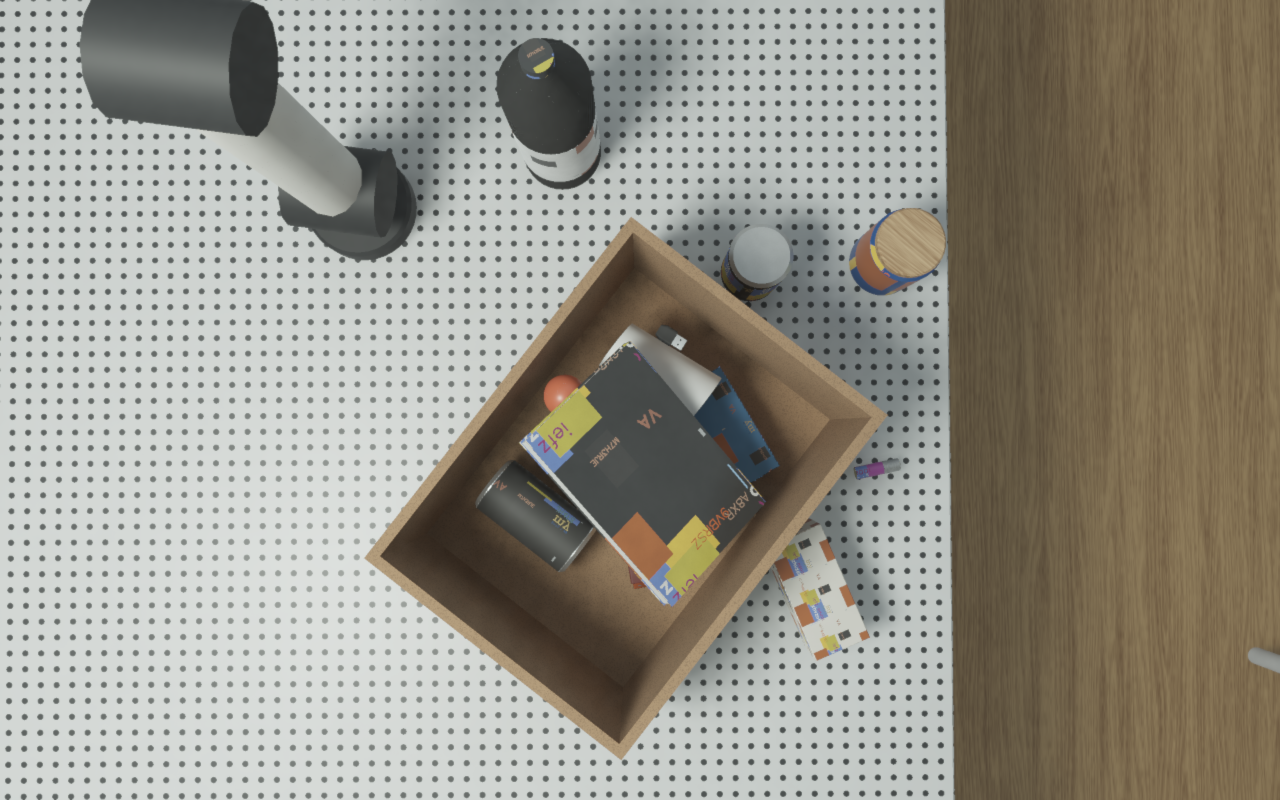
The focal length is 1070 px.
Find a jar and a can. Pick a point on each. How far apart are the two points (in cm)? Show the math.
Jar: at (897, 251), depth ≈ 107.3 cm
Can: at (535, 515), depth ≈ 113.4 cm
Offset in the image plane ≈ 45.8 cm
Depth offset = 113.4 - 107.3 = 6.1 cm
Total distance = √(offset in the image plane² + depth offset²) = √(45.8² + 6.1²) = 46.2 cm
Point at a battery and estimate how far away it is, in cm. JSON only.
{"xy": [877, 468], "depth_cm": 119.0}
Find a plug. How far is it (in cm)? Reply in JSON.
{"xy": [670, 337], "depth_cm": 109.0}
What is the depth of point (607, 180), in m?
1.21
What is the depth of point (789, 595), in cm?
112.4
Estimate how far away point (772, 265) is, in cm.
108.8
